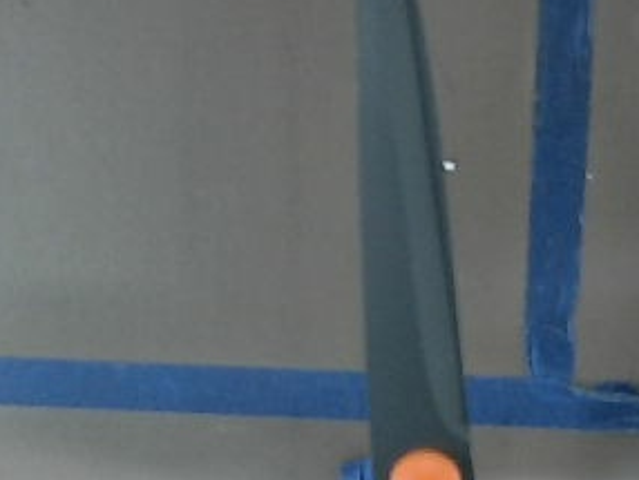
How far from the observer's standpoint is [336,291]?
199 millimetres

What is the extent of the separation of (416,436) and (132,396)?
0.083 metres

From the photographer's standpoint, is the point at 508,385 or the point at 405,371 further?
the point at 508,385

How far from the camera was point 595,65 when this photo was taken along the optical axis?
0.607 feet

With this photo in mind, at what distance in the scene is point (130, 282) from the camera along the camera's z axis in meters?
0.205

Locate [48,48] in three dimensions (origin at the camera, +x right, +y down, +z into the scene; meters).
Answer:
(-0.051, -0.036, 0.199)

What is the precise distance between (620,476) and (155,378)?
92 mm

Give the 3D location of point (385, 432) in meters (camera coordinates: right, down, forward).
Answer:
(0.009, 0.027, 0.145)

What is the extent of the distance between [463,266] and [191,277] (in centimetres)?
5.2

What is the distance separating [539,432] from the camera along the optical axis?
19.8 cm

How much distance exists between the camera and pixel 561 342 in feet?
0.638

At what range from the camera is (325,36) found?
191 mm

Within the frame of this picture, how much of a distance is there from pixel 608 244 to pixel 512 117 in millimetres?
29

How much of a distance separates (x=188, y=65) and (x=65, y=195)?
0.035 metres

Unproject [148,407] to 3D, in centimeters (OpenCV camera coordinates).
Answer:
(-3.4, 3.3, 20.8)

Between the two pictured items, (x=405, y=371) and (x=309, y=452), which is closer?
(x=405, y=371)

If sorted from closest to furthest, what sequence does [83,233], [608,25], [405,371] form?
1. [405,371]
2. [608,25]
3. [83,233]

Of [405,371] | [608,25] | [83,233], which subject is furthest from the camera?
[83,233]

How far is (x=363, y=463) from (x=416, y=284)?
0.071 m

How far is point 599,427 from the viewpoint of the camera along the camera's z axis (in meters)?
0.195

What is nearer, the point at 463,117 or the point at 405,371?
the point at 405,371

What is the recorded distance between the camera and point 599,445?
0.645ft

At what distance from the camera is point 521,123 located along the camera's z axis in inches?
7.44
